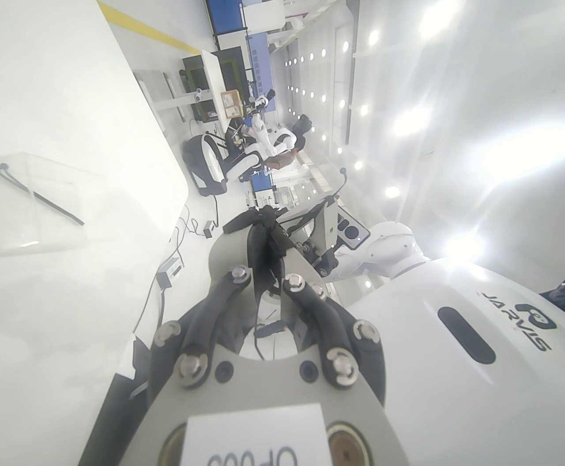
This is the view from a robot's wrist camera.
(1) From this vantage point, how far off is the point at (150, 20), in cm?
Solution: Around 203.8 cm.
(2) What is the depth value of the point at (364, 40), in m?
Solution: I'd say 4.415 m.
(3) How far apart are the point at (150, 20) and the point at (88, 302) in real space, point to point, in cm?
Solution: Somewhere around 305.8 cm.
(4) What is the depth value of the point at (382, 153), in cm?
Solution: It's 467.4 cm away.
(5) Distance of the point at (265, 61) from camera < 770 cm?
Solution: Yes.
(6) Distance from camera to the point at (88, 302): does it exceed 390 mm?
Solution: No.
